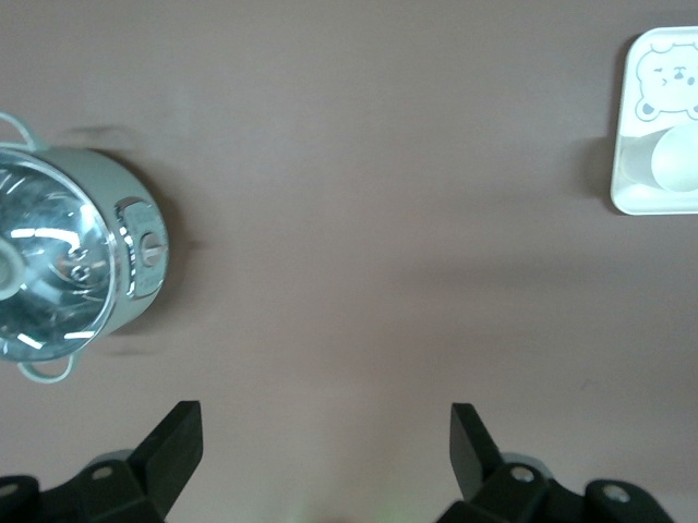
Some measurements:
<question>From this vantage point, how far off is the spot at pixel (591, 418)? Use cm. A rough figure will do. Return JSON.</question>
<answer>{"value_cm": 63}</answer>
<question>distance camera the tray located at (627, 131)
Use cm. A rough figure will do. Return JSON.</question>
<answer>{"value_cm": 53}</answer>
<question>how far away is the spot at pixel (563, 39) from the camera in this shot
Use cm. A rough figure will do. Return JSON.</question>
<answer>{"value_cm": 51}</answer>
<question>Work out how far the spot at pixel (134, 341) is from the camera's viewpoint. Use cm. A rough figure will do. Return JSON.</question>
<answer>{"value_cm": 62}</answer>
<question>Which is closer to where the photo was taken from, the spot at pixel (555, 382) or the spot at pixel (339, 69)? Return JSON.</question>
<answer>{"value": "spot at pixel (339, 69)"}</answer>
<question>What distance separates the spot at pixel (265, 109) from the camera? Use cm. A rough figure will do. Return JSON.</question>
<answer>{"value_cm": 54}</answer>
